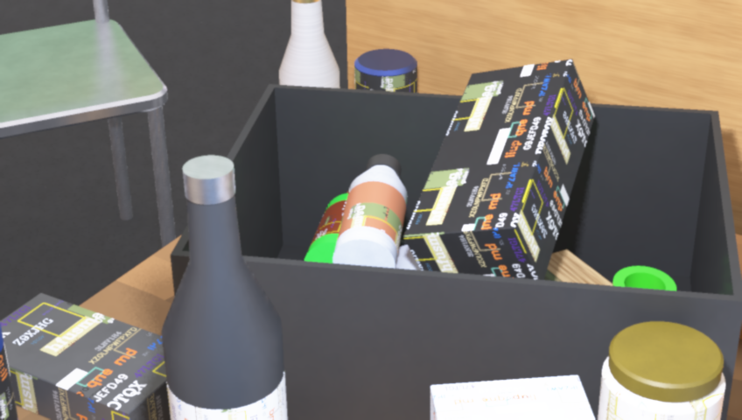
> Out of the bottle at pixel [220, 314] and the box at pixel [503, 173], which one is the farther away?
The box.
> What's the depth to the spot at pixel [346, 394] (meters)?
That's 0.97 metres.
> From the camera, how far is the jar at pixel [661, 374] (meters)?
Somewhere near 0.83 metres.
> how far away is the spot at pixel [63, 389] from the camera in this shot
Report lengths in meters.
It's roughly 1.01 metres from the lens.
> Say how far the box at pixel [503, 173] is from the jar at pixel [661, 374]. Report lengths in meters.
Just about 0.22 metres.
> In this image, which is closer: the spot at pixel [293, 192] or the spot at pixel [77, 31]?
The spot at pixel [293, 192] is closest.
